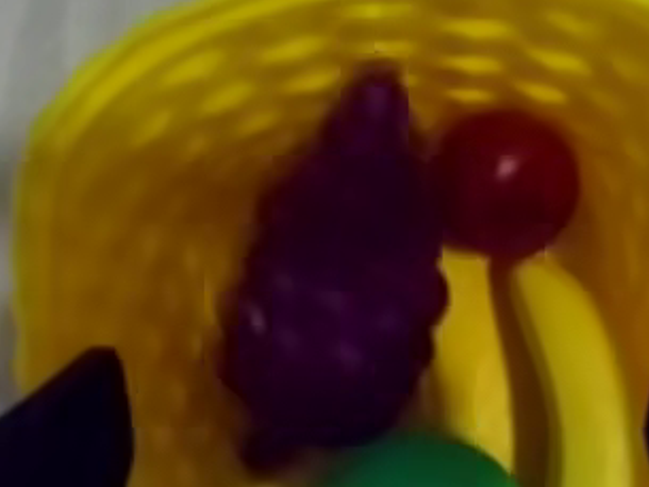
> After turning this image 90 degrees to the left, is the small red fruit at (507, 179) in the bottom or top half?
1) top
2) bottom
1
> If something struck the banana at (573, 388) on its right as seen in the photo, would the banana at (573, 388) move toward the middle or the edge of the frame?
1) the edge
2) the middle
2
